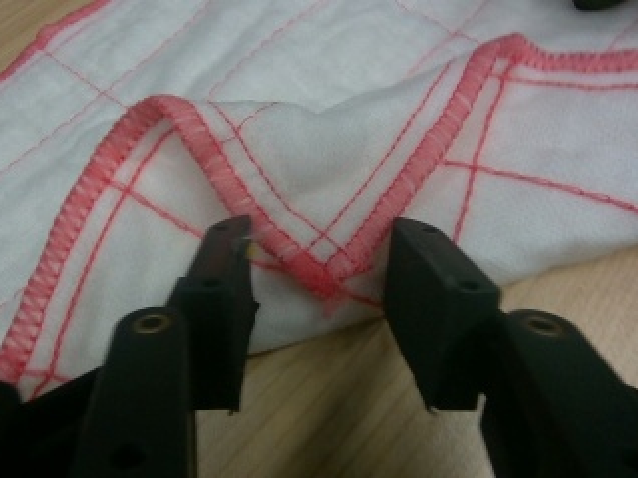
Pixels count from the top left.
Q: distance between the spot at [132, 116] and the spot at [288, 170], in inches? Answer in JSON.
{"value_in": 2.0}
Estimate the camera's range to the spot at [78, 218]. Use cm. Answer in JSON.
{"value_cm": 11.1}
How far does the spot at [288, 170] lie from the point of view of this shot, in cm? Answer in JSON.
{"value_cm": 11.3}
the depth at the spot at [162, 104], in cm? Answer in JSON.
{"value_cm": 11.3}
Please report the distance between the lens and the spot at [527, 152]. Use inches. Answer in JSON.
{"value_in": 4.5}
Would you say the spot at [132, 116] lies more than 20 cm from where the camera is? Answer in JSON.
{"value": false}
